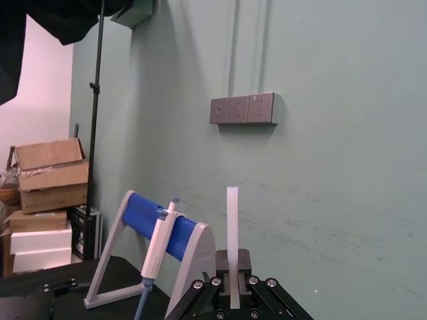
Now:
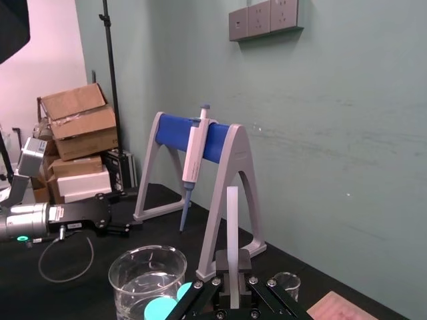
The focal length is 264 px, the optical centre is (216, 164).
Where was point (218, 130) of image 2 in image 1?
[184, 225]
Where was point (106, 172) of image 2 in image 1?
[69, 230]
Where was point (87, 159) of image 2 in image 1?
[50, 214]
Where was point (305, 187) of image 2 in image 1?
[273, 276]
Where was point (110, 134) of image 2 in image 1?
[81, 189]
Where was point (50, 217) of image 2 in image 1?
out of view
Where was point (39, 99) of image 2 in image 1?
[12, 147]
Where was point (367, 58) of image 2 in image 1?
[332, 160]
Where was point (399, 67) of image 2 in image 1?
[360, 173]
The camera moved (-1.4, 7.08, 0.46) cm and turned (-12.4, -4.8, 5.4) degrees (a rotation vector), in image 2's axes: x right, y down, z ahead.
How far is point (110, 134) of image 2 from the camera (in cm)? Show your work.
In image 1: (81, 189)
Lens distortion: small
Without the rotation = (81, 189) rotated by (12.4, 4.8, -5.4) degrees = (108, 143)
Parallax in y = 143 - 134 = 9 px, too small to triangulate
Depth by eye ≈ 182.1 cm
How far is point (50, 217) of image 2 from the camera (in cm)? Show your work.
In image 1: out of view, so can't triangulate
Depth by eye ≈ 43.0 cm
